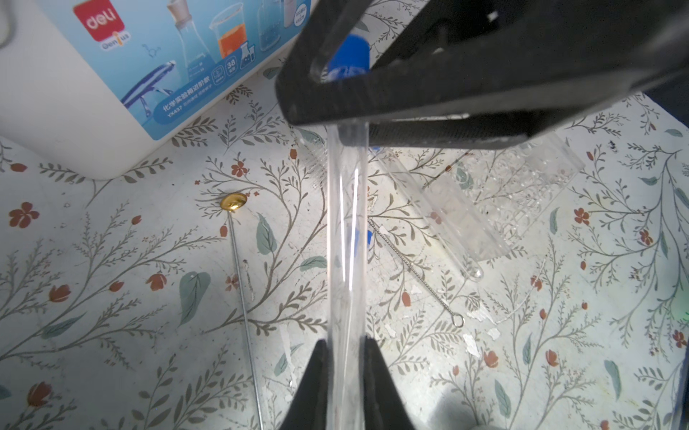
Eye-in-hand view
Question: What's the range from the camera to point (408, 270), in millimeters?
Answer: 203 millimeters

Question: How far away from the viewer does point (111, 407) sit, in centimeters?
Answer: 14.5 centimeters

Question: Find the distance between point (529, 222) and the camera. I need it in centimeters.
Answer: 23.9 centimeters

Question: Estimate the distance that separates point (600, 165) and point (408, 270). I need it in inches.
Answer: 10.8 inches

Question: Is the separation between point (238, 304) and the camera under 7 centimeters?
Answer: no

